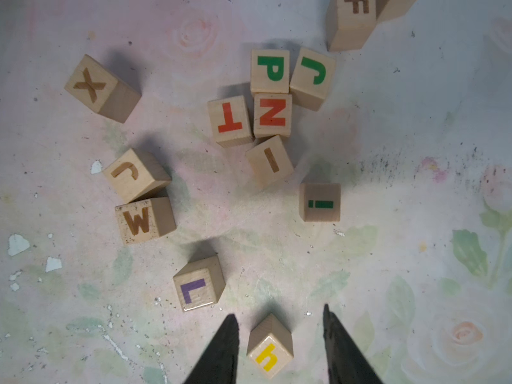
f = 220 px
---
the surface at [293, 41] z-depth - 194 mm.
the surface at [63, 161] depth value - 214 mm.
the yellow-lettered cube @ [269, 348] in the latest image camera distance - 177 mm.
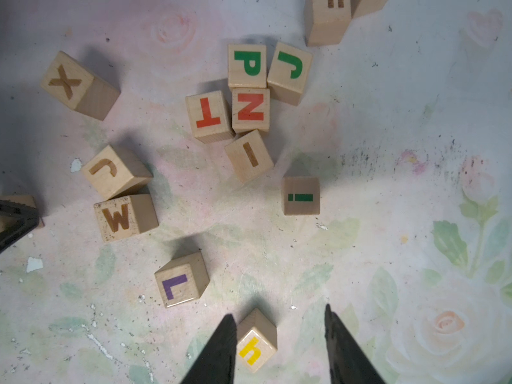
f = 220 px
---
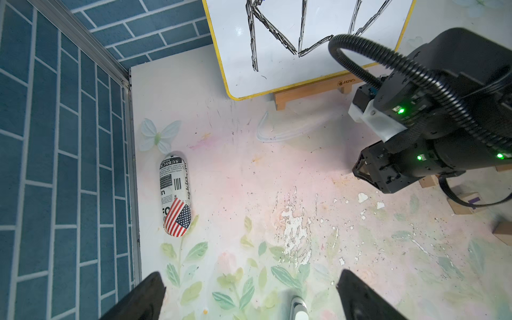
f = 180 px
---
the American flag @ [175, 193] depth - 370 mm.
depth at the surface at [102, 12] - 406 mm.
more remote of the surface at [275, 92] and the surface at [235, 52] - The surface at [275, 92].
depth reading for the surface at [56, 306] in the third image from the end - 221 mm.
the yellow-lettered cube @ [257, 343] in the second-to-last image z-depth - 179 mm.
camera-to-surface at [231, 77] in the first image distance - 199 mm.
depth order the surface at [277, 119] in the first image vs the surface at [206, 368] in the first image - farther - The surface at [277, 119] in the first image.
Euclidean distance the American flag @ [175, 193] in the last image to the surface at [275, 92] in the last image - 284 mm.
